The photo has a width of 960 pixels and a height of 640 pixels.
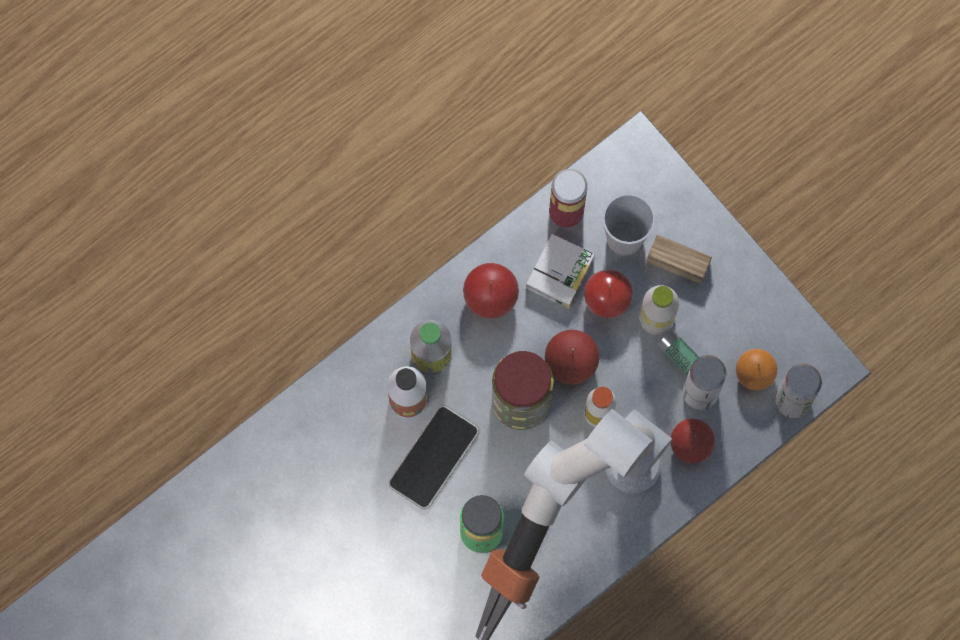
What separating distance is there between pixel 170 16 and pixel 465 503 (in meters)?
1.369

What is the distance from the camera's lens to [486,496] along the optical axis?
3806 millimetres

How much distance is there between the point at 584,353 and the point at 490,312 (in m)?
0.154

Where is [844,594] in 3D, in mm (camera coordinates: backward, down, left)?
(-4521, 464, -616)

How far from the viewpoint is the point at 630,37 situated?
4.771m

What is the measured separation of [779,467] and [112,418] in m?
1.146

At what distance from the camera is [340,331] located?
4.632 m

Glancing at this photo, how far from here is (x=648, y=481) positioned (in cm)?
392.2

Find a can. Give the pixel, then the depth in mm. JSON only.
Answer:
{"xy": [704, 382], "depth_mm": 3858}

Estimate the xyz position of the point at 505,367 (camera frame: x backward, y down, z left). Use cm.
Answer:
(-384.2, 6.8, -3.7)

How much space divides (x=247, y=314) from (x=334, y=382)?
68.0 centimetres

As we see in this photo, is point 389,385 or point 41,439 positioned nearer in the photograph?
point 389,385

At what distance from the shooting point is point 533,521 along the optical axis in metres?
3.666

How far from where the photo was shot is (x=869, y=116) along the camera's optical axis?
473.5 cm

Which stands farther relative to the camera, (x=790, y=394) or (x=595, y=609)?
(x=595, y=609)

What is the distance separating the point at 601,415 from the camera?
3900mm

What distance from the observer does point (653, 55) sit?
4763mm
